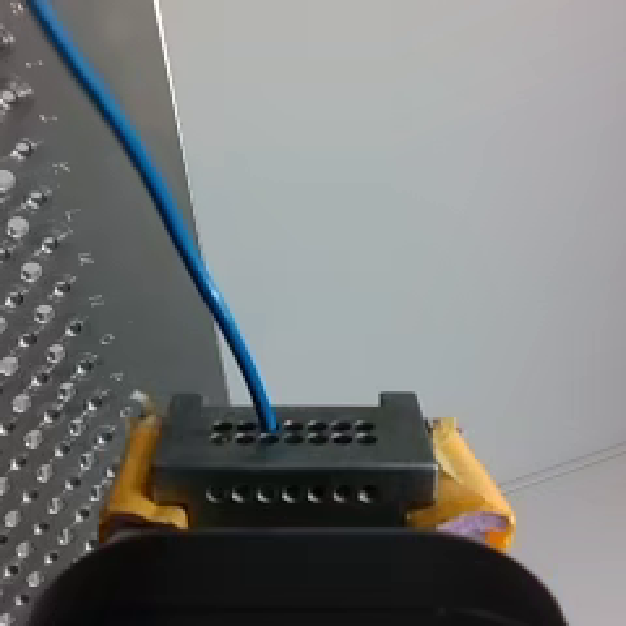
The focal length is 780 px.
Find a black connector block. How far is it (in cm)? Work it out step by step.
Location: (293, 452)
Edges: (152, 459), (434, 459)
Size in pixels = 434 - 152 = 282 px
Physical size: about 4.0 cm
Depth = focal length * physical size / size in pixels = 780 * 4.0 / 282 = 11.1 cm
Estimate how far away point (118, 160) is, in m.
0.321
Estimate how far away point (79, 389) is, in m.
0.360
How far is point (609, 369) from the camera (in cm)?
141.0
